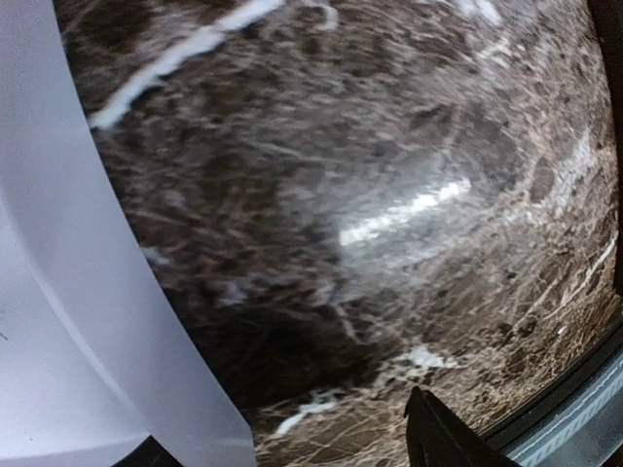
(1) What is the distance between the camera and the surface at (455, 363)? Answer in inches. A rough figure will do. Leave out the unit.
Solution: 5
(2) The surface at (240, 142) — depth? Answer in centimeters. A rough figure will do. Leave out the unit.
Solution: 8
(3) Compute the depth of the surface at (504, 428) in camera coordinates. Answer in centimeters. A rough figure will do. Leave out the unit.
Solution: 15
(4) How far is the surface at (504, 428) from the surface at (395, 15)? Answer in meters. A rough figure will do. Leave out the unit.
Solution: 0.21
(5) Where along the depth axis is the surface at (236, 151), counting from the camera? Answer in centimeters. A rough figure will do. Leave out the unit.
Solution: 8
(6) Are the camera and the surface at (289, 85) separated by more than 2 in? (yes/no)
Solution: yes
